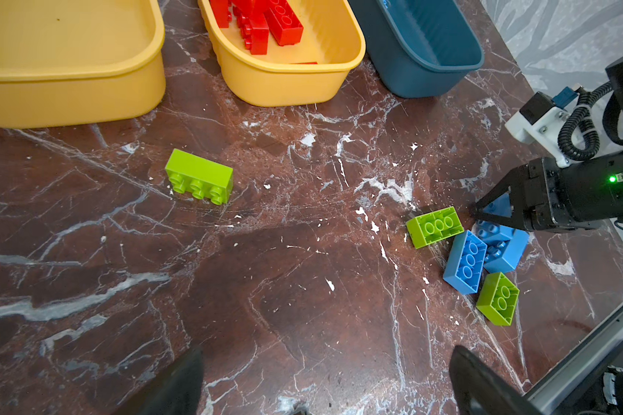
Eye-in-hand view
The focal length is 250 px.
If the green lego at (195, 174) were moved slightly rightward in the frame, would it get farther from the lime-green brick at (498, 298) in the image?
a. no
b. yes

a. no

Suppose someone at the camera is told the blue brick at (466, 259) is leftward of the green lego at (195, 174). Were they told the truth?
a. no
b. yes

a. no

Would a small pan to the left move the blue brick at (466, 259) closer to the edge of the picture?
a. no
b. yes

b. yes

If this image loads line by line from the top down, which of the green lego at (195, 174) or the blue brick at (466, 259) appears on screen first?
a. the green lego
b. the blue brick

a. the green lego

Treating the image as a 2D array with row 0 at the bottom, is the lime-green brick at (498, 298) in a higher-numbered row than the green lego at (195, 174)?
a. no
b. yes

a. no

A hand reaching in from which edge of the photo is less likely to knock the yellow tub at (58, 82), left or right?
a. left
b. right

b. right

